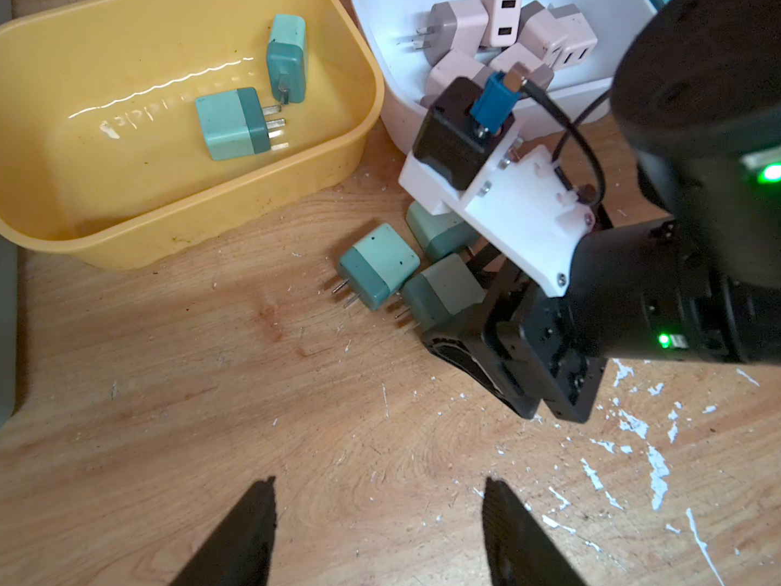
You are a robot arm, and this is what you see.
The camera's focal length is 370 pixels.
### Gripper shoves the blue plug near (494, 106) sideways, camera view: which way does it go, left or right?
right

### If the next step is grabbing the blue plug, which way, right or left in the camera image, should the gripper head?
right

